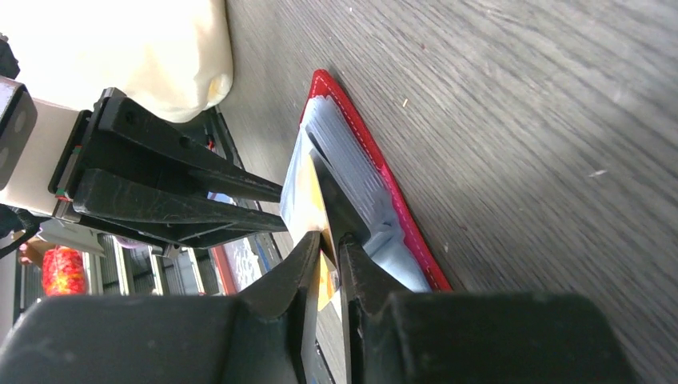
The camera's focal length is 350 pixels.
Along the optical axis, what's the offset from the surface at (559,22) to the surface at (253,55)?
19.6 cm
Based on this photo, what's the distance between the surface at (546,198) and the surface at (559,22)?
3.8 cm
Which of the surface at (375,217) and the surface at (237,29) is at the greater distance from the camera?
The surface at (237,29)
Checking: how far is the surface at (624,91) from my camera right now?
6.3 cm
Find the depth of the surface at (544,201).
8.2 cm
